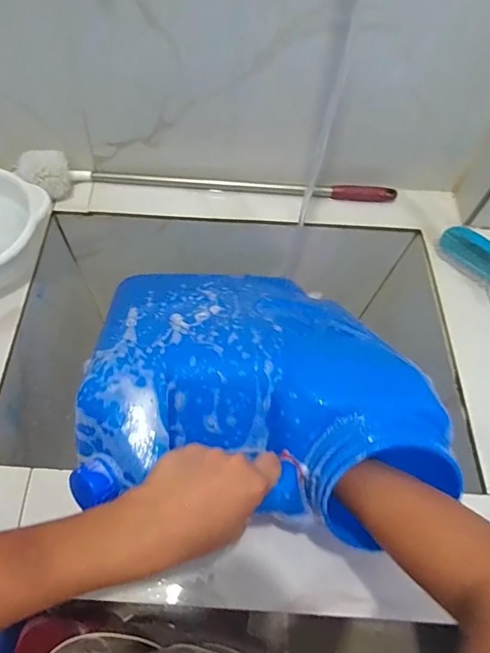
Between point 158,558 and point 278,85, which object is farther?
point 278,85

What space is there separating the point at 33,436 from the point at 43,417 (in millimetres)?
32

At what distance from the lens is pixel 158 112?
2.160 feet

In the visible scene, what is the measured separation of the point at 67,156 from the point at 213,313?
404 millimetres

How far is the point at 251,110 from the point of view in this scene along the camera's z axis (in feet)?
2.092

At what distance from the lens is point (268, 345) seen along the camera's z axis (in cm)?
42.5

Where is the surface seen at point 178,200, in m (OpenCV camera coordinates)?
(-0.115, -0.206, 0.738)

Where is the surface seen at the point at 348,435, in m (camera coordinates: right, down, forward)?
(0.081, 0.090, 0.374)

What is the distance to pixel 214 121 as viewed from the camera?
65.9cm

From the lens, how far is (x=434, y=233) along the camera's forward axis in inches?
28.55

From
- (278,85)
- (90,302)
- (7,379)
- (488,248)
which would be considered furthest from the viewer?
(90,302)

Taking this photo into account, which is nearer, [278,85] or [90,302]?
[278,85]

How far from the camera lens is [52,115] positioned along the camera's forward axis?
2.099 feet

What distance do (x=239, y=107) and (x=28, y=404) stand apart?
0.513 m

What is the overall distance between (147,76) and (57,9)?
13.0cm

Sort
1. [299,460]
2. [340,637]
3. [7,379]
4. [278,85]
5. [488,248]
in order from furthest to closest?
[340,637]
[488,248]
[278,85]
[7,379]
[299,460]

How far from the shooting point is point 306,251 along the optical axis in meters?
0.812

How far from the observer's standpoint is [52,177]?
2.160 feet

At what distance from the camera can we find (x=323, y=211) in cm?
75.0

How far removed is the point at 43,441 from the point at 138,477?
1.274 feet

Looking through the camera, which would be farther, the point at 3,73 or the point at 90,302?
the point at 90,302

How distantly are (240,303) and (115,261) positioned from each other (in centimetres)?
33.0

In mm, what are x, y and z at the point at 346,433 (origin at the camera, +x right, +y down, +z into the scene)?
(80, 89, 375)
